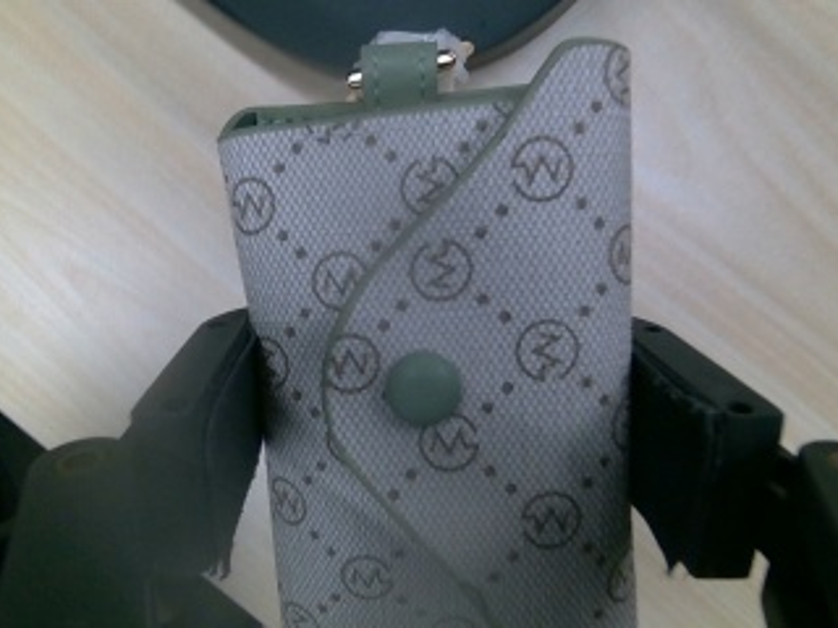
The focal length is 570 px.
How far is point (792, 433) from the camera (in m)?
0.195
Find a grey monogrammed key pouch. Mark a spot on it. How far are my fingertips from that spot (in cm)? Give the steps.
Where the fingertips would meet: at (421, 346), depth ≈ 11.2 cm
Grey monogrammed key pouch: at (433, 215), depth ≈ 6.8 cm
Ahead = object depth − fingertip depth = 6.8 − 11.2 = -4.4 cm
Right of the fingertips ≈ -0.2 cm
Down from the fingertips ≈ -1.8 cm
Total distance = √(ahead² + right² + down²) = √((-4.4)² + (-0.2)² + (-1.8)²) = 4.8 cm
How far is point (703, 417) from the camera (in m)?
0.066
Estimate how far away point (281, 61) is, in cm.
18.8
